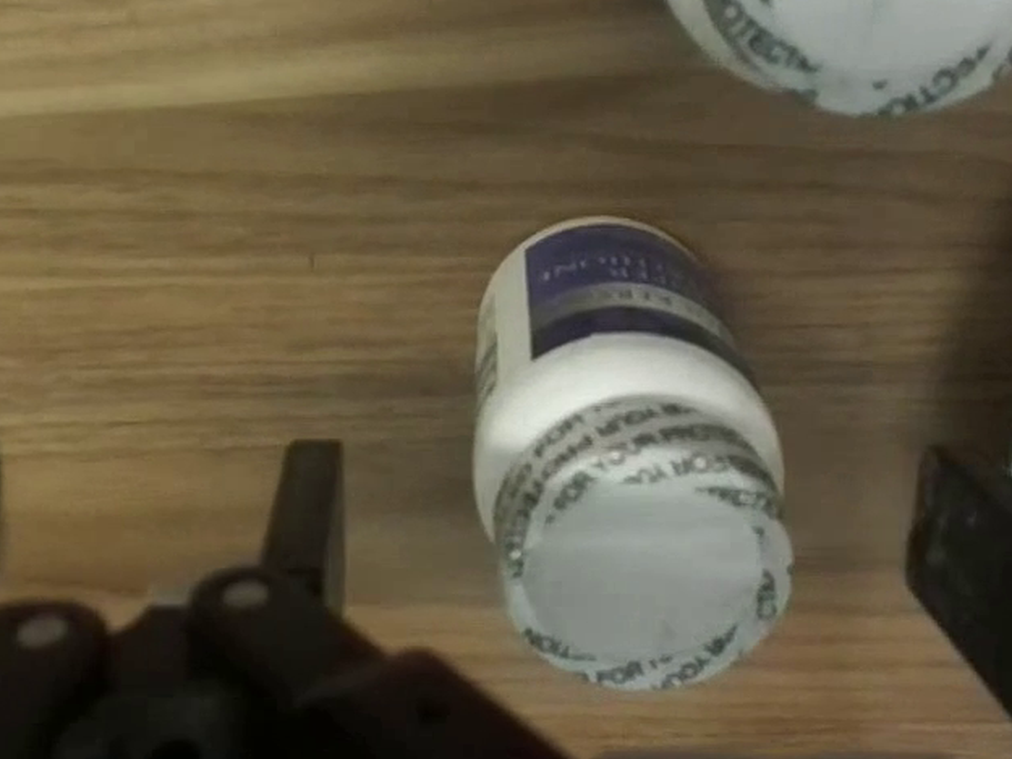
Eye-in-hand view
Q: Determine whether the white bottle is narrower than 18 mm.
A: no
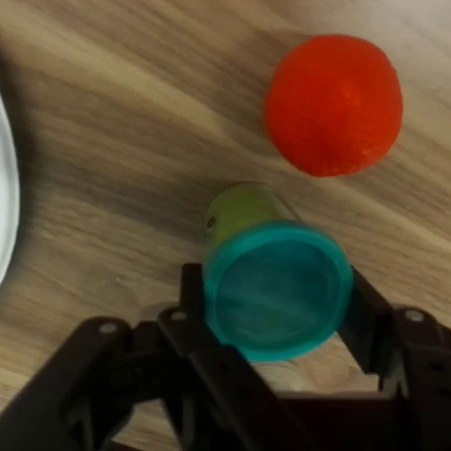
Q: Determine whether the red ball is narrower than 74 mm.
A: yes
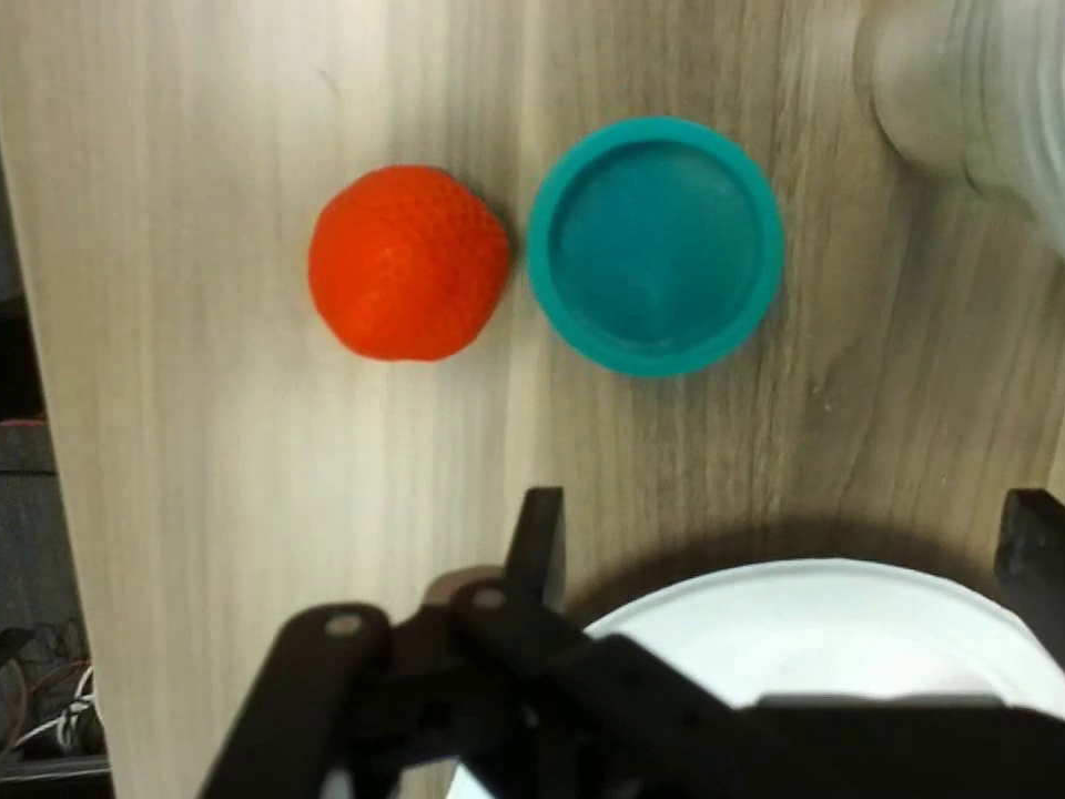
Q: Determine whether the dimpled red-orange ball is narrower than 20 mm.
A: no
